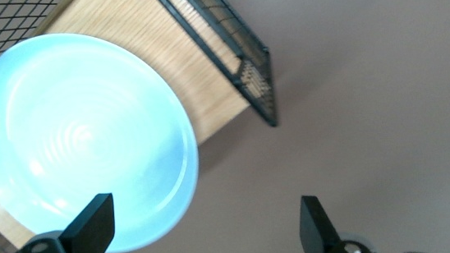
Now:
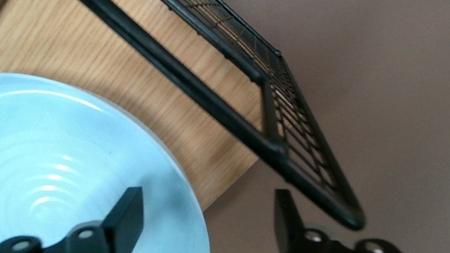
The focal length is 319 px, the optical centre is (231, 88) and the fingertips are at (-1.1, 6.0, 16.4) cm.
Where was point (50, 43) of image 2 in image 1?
[108, 19]
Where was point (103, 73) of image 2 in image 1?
[141, 44]
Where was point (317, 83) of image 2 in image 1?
[295, 77]
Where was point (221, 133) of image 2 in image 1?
[213, 94]
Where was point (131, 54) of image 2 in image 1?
[162, 33]
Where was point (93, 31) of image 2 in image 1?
[138, 15]
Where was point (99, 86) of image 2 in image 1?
[138, 51]
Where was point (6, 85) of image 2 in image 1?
[76, 43]
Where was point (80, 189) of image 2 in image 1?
[114, 116]
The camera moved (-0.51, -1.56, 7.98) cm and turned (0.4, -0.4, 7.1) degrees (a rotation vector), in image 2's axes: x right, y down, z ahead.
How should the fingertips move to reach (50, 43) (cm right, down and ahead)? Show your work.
Same point in image 1: (108, 19)
Lens distortion: small
With the camera's turn undone = (108, 19) rotated by (-0.4, 0.4, -7.1) degrees = (103, 37)
Disparity in x = 103 - 50 = 53 px
Pixels from centre = 103 - 231 = -128 px
Depth = (focal length * move right - pixels from centre * move ahead) / disparity = (319 * (-0.51) - (-128) * 7.98) / 53 = (-162.69 - (-1021.44)) / 53 = 858.75 / 53 = 16.2 cm
Right of the camera = (x - centre x) * depth / focal length = (50 - 231) * 16.2 / 319 = -9.2 cm
Down from the camera = (y - centre y) * depth / focal length = (43 - 88) * 16.2 / 319 = -2.3 cm
From the fingertips = (right, down, depth) - fingertips = (-9.2, -2.3, 16.2) - (-1.1, 6.0, 16.4) = (-8.1, -8.3, -0.2) cm
Between the fingers? no
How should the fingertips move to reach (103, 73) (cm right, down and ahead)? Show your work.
Same point in image 1: (141, 44)
Lens distortion: small
With the camera's turn undone = (141, 44) rotated by (-0.4, 0.4, -7.1) degrees = (139, 58)
Disparity in x = 139 - 103 = 36 px
Pixels from centre = 139 - 231 = -92 px
Depth = (focal length * move right - pixels from centre * move ahead) / disparity = (319 * (-0.51) - (-92) * 7.98) / 36 = (-162.69 - (-734.16)) / 36 = 571.47 / 36 = 15.9 cm
Right of the camera = (x - centre x) * depth / focal length = (103 - 231) * 15.9 / 319 = -6.4 cm
Down from the camera = (y - centre y) * depth / focal length = (73 - 88) * 15.9 / 319 = -0.7 cm
From the fingertips = (right, down, depth) - fingertips = (-6.4, -0.7, 15.9) - (-1.1, 6.0, 16.4) = (-5.3, -6.7, -0.5) cm
Between the fingers? no
